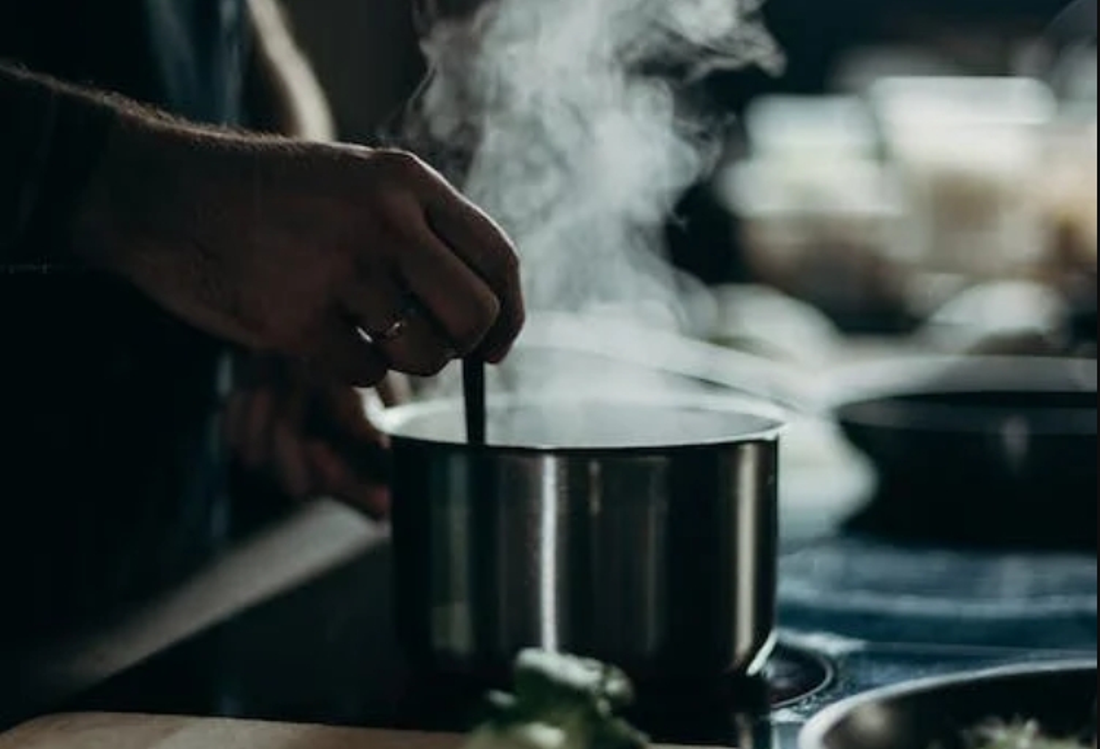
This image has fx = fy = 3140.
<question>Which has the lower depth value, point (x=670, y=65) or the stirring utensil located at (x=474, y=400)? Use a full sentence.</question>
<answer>Out of point (x=670, y=65) and the stirring utensil located at (x=474, y=400), closest to the camera is the stirring utensil located at (x=474, y=400).</answer>
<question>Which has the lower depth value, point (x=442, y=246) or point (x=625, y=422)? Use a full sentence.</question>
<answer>Out of point (x=442, y=246) and point (x=625, y=422), closest to the camera is point (x=442, y=246).</answer>
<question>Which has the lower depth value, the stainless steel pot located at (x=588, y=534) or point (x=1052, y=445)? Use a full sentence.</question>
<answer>Out of the stainless steel pot located at (x=588, y=534) and point (x=1052, y=445), closest to the camera is the stainless steel pot located at (x=588, y=534).</answer>
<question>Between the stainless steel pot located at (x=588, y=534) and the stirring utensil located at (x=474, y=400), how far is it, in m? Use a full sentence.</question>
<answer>Taking depth into account, the stirring utensil located at (x=474, y=400) and the stainless steel pot located at (x=588, y=534) are 0.08 meters apart.</answer>
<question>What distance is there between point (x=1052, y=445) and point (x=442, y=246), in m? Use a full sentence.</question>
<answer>The Euclidean distance from point (x=1052, y=445) to point (x=442, y=246) measures 0.60 meters.</answer>
